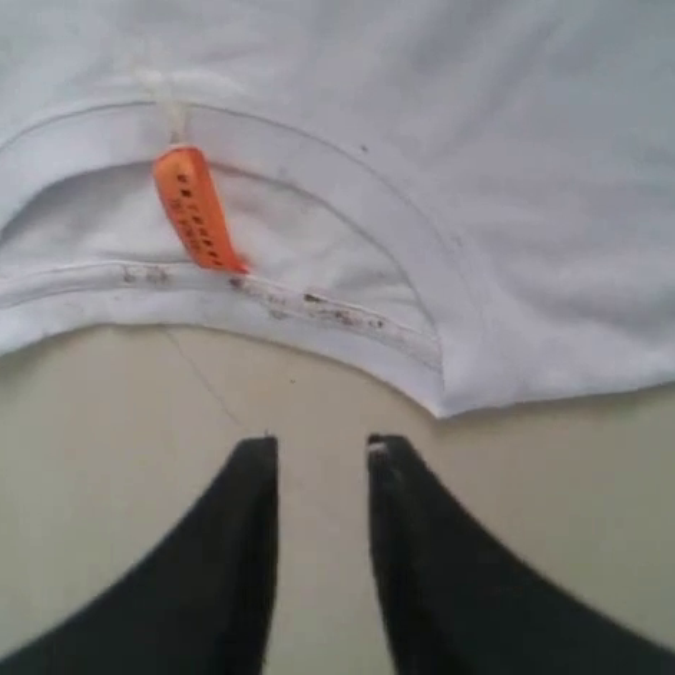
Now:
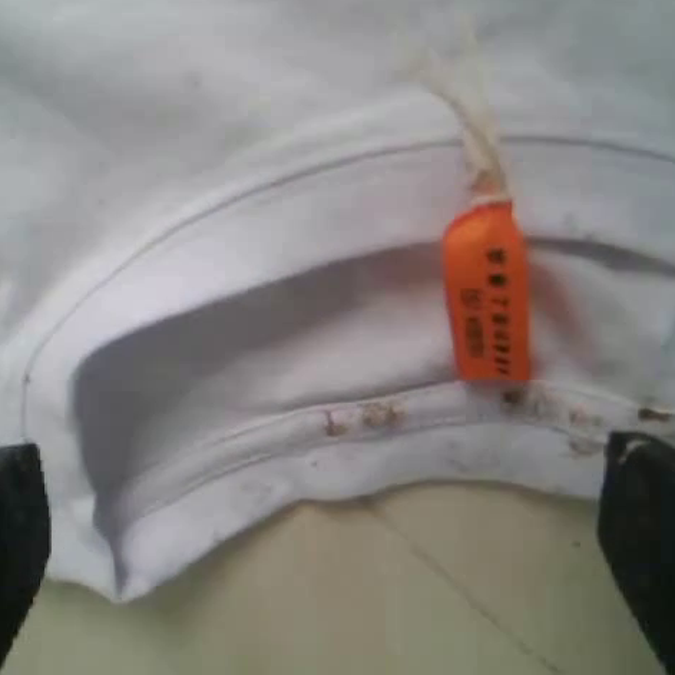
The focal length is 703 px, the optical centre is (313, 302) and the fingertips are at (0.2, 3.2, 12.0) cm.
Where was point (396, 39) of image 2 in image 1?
[237, 26]
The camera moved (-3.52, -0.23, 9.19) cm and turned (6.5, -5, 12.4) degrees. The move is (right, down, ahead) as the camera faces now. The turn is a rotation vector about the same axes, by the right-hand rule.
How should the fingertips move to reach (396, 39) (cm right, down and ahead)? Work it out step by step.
In image 1: (237, 26)
Lens distortion: small
Without the rotation = (237, 26) rotated by (-6.5, 5, -12.4) degrees = (253, 131)
Shift in x = 253 - 396 = -143 px
Pixels from centre = 253 - 313 = -60 px
Depth = (focal length × move right - pixels from centre × move ahead) / shift = (703 × (-3.52) - (-60) × 9.19) / (-143) = (-2474.56 - (-551.4)) / (-143) = -1923.16 / (-143) = 13.4 cm
Right of the camera = (x - centre x) × depth / focal length = (396 - 313) × 13.4 / 703 = 1.6 cm
Down from the camera = (y - centre y) × depth / focal length = (39 - 302) × 13.4 / 703 = -5.0 cm
Offset = (right, down, depth) - fingertips = (1.6, -5.0, 13.4) - (0.2, 3.2, 12.0) = (1.4, -8.2, 1.4) cm
Is that point where the fingertips would close? no
